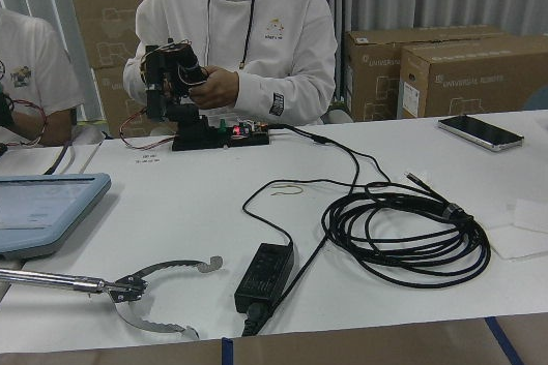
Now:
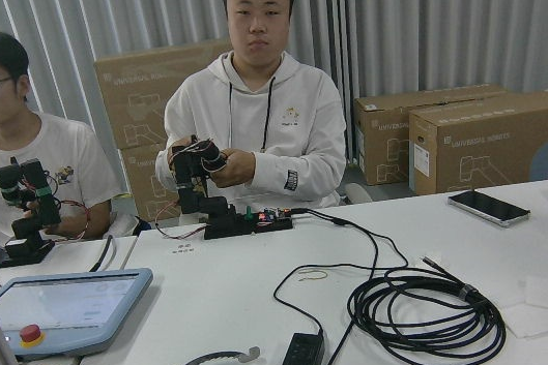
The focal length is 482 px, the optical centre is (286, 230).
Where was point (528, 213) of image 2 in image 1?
[522, 139]
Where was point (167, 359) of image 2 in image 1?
[120, 266]
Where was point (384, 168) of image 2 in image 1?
[372, 107]
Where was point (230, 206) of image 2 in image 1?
[202, 116]
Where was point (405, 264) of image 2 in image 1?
[387, 181]
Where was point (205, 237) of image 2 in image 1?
[173, 148]
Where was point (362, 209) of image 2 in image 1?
[344, 128]
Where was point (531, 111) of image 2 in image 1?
[528, 53]
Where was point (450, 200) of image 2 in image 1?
[439, 123]
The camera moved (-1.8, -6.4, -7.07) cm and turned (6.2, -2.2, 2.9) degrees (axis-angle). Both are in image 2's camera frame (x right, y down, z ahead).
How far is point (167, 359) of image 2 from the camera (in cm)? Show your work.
In image 1: (120, 266)
Lens distortion: small
Corrected for the turn = (120, 266) rotated by (-6.2, 2.2, -2.9) degrees = (141, 326)
Disparity in y = 326 - 359 = -33 px
Pixels from centre = 326 - 230 = 96 px
Depth = (focal length · move down - pixels from centre · move ahead) / disparity = (482 · (-6.4) - 96 · (-7.07)) / (-33) = (-3084.8 - (-678.72)) / (-33) = -2406.08 / (-33) = 72.9 cm
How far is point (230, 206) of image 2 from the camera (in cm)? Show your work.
In image 1: (202, 116)
Lens distortion: small
Corrected for the turn = (202, 116) rotated by (-6.2, 2.2, -2.9) degrees = (218, 174)
Disparity in y = 174 - 206 = -32 px
Pixels from centre = 174 - 230 = -56 px
Depth = (focal length · move down - pixels from centre · move ahead) / disparity = (482 · (-6.4) - (-56) · (-7.07)) / (-32) = (-3084.8 - 395.92) / (-32) = -3480.72 / (-32) = 108.8 cm
